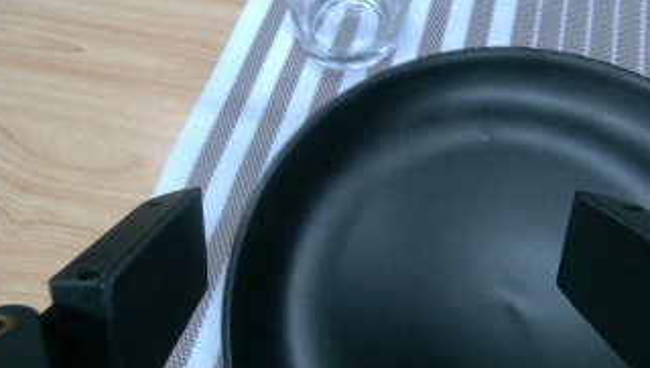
Estimate depth: the striped placemat at column 244, row 114. Round it.
23 cm
the depth at the plate at column 478, row 255? Round it.
18 cm
What's the distance to the surface at column 220, row 267 from the camera position? Round it.
20 cm
What's the camera depth reading for the surface at column 210, row 167? Round it.
22 cm
Straight-line distance, the surface at column 11, row 151 to the striped placemat at column 244, row 114? Round it.
13 cm
In this image, which is closer: the surface at column 490, row 303 or the surface at column 33, row 214?
the surface at column 490, row 303
How much distance separates the camera from the surface at column 11, row 151? Round it.
24 cm
So is the surface at column 143, row 133 further from the camera than 30 cm, would you say? True or false?
false
